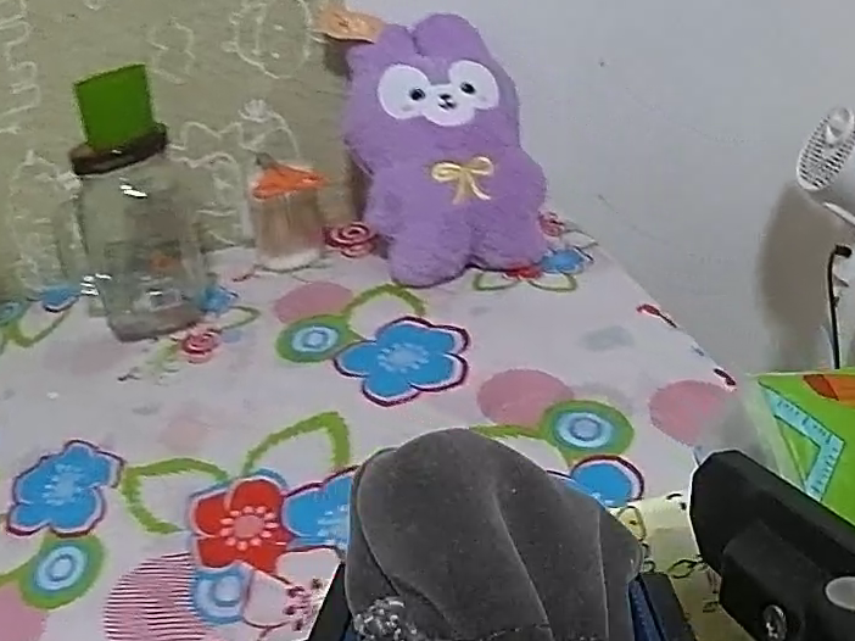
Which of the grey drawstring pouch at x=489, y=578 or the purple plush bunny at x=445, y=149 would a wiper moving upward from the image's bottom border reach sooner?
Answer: the grey drawstring pouch
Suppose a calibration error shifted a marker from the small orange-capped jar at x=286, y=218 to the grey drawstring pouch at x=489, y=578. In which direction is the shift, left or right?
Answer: right
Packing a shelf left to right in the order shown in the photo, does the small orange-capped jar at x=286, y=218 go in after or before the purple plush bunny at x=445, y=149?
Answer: before
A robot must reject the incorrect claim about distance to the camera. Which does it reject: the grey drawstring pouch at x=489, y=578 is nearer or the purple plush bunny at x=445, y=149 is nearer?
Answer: the purple plush bunny is nearer
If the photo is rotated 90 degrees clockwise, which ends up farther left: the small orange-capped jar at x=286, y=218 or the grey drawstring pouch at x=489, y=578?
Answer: the grey drawstring pouch
